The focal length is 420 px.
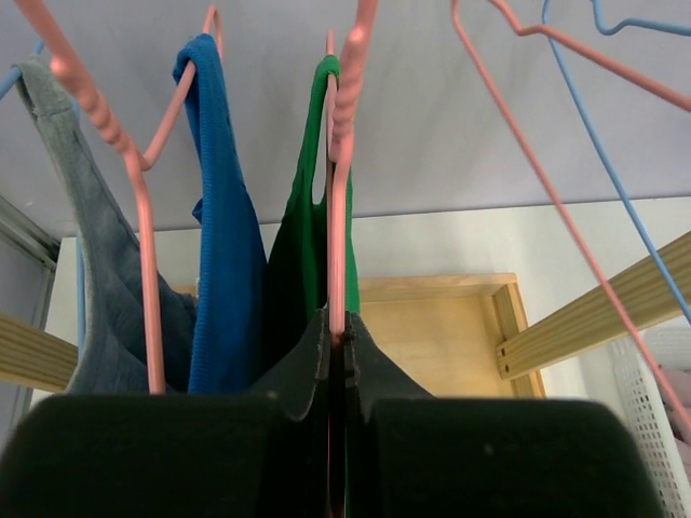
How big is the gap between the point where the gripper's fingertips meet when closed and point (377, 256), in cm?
50.1

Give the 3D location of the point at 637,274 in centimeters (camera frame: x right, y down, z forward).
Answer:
(23.0, 0.9, 33.0)

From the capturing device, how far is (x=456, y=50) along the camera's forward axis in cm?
40.6

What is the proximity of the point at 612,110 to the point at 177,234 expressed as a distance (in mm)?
617

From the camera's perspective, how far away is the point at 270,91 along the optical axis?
1.397 ft

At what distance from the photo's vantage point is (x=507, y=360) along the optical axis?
554 mm

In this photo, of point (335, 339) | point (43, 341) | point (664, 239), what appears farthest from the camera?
point (664, 239)

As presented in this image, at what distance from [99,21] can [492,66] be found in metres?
0.36

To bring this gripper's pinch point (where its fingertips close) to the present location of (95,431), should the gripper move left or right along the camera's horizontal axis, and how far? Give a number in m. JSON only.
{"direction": "left", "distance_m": 0.018}

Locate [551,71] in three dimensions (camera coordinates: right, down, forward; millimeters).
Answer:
(218, -205, 446)

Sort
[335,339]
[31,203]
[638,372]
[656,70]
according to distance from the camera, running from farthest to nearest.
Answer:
[31,203] → [638,372] → [656,70] → [335,339]

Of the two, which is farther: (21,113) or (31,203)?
(31,203)

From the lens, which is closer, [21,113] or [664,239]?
[21,113]

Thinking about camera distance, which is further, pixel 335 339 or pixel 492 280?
pixel 492 280

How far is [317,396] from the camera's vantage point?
77 millimetres

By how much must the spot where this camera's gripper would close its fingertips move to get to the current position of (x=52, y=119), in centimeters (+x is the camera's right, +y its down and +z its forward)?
(-15.4, -9.5, 7.0)

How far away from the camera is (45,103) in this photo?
0.708 ft

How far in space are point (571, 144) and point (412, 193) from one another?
0.23 metres

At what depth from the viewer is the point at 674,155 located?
628 millimetres

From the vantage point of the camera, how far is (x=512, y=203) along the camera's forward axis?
0.70m

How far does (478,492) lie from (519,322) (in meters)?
0.58

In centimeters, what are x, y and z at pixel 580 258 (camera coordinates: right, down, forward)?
(37.5, -0.7, 67.2)

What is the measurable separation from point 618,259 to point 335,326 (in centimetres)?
71.0

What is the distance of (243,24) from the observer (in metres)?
0.36

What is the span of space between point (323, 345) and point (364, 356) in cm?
1.2

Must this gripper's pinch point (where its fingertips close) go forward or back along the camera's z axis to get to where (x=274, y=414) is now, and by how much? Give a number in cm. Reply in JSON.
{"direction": "back", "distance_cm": 11.2}

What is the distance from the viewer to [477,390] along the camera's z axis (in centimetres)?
56.6
